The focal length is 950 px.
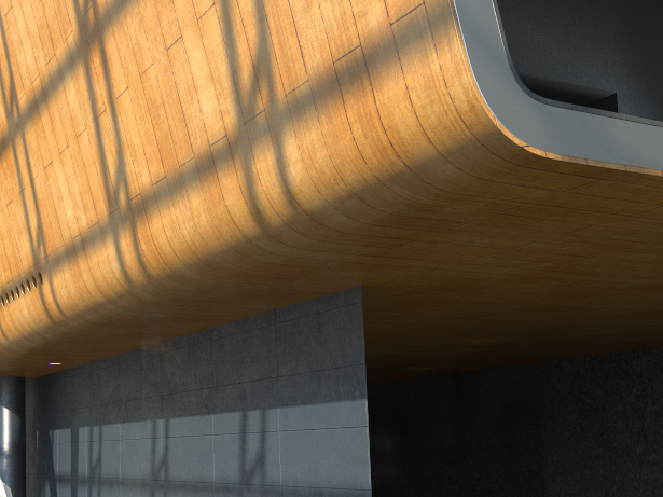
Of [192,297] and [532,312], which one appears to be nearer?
[192,297]

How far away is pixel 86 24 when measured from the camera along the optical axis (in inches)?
342

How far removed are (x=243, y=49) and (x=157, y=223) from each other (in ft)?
7.08

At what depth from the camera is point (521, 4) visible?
14002 millimetres

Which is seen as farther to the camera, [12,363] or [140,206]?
[12,363]

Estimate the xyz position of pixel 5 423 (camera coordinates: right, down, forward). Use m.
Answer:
(-6.14, 3.28, 17.29)

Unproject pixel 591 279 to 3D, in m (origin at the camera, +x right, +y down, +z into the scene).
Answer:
(2.41, 0.31, 9.11)

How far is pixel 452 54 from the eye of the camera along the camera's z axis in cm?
502

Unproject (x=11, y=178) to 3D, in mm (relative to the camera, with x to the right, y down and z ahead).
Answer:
(-3876, -855, 11366)

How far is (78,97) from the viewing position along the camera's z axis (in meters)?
9.17

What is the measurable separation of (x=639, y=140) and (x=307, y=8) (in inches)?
82.2

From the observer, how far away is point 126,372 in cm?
1382

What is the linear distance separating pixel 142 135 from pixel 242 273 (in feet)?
4.80

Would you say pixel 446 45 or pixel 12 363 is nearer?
pixel 446 45

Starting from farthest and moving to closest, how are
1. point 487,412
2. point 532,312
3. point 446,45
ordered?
point 487,412 → point 532,312 → point 446,45

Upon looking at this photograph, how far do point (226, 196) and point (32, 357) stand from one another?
8.22m

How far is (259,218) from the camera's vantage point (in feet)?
22.8

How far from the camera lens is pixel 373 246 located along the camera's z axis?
7.15 metres

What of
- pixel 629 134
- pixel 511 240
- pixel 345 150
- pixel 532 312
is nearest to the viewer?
pixel 629 134

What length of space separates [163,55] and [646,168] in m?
3.84

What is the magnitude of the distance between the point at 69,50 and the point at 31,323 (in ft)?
14.1

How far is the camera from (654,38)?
50.8 feet

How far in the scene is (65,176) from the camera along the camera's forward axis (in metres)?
9.86
